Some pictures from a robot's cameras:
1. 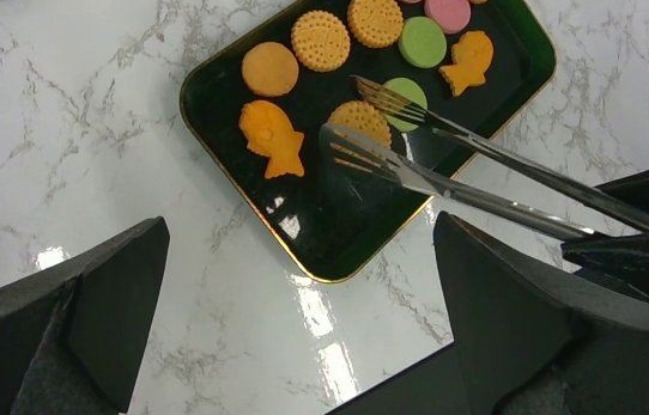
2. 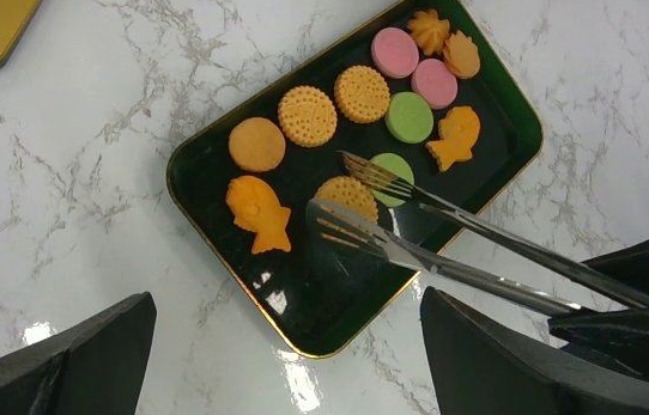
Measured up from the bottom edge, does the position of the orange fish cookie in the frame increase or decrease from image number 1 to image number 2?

decrease

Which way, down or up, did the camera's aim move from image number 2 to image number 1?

down

